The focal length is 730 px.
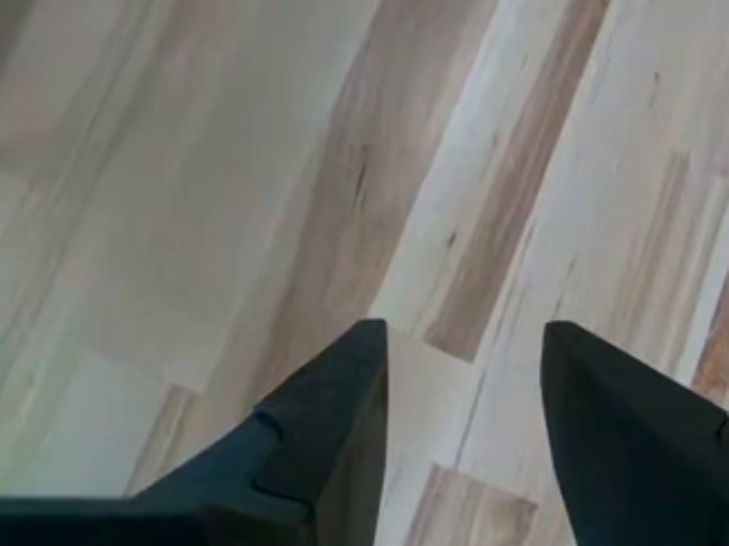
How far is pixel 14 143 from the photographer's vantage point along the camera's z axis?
269mm

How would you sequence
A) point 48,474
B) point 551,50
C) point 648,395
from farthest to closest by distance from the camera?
point 551,50, point 48,474, point 648,395

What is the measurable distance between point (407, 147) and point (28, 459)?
176 mm

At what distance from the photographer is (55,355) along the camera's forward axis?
266 millimetres

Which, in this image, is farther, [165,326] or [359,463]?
[165,326]

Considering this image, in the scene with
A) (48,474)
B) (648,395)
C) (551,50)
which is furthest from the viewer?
(551,50)

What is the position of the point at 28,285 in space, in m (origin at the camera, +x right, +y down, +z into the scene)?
(-0.119, 0.004, 0.266)

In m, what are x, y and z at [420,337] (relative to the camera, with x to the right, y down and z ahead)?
(0.022, 0.024, 0.281)

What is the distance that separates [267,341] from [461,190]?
94mm

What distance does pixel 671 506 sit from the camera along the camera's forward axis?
67mm

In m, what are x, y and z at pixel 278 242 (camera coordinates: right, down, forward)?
(-0.032, -0.012, 0.277)

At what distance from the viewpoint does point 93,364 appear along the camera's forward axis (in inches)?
10.53

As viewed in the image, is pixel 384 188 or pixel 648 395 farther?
pixel 384 188

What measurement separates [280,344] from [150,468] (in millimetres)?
62

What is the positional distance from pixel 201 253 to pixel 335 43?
0.315ft

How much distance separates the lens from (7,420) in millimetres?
263

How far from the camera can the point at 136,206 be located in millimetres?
272

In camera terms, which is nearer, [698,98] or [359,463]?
[359,463]

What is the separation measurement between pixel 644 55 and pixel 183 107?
190 mm

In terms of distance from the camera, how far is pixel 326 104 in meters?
0.282

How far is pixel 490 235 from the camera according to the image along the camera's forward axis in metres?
0.286

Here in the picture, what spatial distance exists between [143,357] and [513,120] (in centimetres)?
16.8

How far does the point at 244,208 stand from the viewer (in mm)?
276
